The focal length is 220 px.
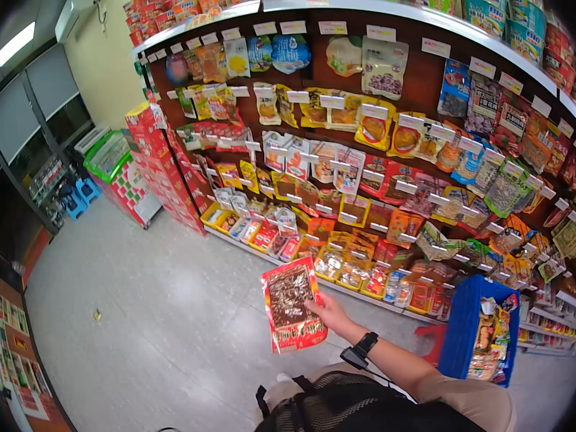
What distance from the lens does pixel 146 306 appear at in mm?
1633

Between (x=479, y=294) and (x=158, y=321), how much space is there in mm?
2336

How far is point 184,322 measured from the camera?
5.113 ft

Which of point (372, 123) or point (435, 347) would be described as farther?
point (435, 347)

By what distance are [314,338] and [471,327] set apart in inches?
34.30

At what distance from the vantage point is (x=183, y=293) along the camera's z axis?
170.9 cm

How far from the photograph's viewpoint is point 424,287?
1.323 metres

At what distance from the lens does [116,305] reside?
1.619 m

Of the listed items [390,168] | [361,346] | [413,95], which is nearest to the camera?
[361,346]

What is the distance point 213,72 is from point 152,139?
2.038ft

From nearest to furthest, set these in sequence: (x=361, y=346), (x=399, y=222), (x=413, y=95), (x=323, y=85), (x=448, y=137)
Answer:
(x=361, y=346), (x=448, y=137), (x=413, y=95), (x=323, y=85), (x=399, y=222)

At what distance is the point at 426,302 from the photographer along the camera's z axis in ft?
4.216

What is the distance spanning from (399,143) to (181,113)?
140.9 centimetres

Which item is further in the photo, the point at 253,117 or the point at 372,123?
the point at 253,117

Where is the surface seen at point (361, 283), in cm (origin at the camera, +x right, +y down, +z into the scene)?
(51.3, 47.0, 143.9)

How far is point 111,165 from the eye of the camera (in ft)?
6.266

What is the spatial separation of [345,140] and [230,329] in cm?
152.8

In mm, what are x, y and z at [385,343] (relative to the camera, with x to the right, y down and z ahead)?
(226, 293, 416)

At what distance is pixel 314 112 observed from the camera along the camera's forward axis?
90.0cm

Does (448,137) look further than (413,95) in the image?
No

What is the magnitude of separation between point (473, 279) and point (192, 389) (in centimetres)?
203.1

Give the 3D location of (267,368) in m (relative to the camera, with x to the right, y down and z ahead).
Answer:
(-0.138, 1.057, 1.281)

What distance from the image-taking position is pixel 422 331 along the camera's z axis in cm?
130.1
